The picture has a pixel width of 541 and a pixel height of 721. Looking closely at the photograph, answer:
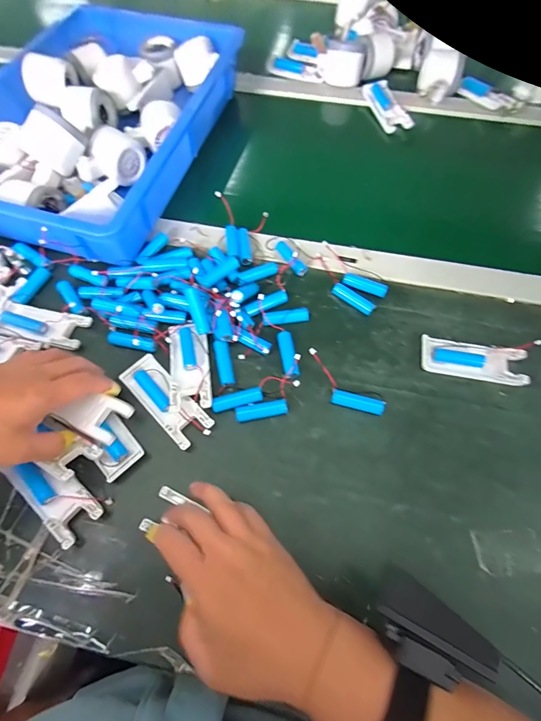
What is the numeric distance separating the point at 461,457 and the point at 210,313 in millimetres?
292

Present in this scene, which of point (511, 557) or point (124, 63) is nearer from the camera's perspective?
point (511, 557)

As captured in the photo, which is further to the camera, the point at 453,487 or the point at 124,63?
the point at 124,63

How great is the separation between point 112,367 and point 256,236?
237 mm

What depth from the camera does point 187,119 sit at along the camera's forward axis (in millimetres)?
436

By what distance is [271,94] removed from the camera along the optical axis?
1.915 ft

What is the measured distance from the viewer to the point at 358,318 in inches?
16.21

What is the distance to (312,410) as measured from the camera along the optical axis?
367 millimetres

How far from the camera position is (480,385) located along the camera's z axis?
371mm

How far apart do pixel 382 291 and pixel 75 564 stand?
0.406 m

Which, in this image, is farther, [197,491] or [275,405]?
[275,405]

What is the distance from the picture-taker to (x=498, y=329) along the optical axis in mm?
399

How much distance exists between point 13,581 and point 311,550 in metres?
0.252

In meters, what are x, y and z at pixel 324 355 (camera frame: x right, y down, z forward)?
(0.059, -0.005, 0.393)

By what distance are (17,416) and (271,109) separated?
626 millimetres

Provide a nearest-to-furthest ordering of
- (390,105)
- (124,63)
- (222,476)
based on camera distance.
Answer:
1. (222,476)
2. (124,63)
3. (390,105)

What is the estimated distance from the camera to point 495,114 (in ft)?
1.800

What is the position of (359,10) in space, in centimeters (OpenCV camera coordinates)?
(15.8, -61.8, 63.1)

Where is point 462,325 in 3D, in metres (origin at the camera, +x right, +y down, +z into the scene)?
(0.217, -0.040, 0.404)

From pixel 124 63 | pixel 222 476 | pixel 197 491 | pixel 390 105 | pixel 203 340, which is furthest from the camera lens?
pixel 390 105

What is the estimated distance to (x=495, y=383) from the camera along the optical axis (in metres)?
0.371

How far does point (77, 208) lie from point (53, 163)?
79mm

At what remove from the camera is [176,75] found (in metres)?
0.550
